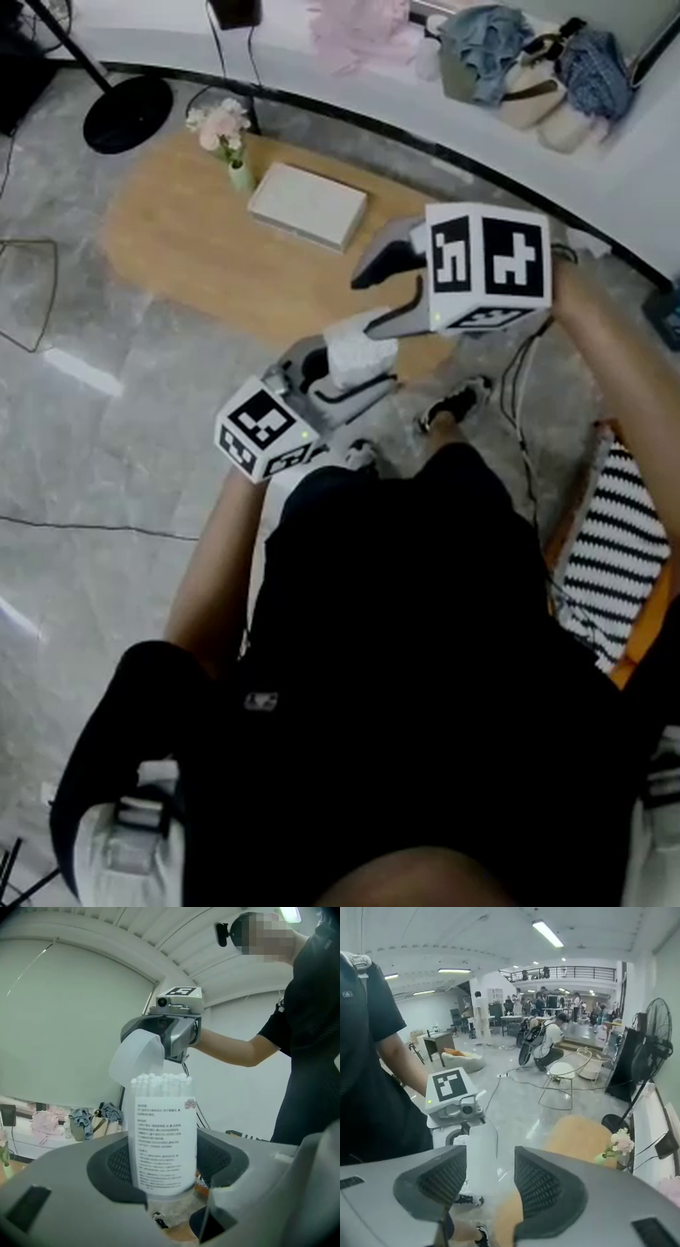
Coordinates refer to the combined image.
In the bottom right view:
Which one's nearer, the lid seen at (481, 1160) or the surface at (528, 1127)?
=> The lid seen at (481, 1160).
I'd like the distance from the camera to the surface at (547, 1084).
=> 211 centimeters.
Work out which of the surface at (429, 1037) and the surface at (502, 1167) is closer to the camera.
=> The surface at (502, 1167).
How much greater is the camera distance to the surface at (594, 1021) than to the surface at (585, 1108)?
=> 223 centimeters.
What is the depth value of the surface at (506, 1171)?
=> 97 centimeters.
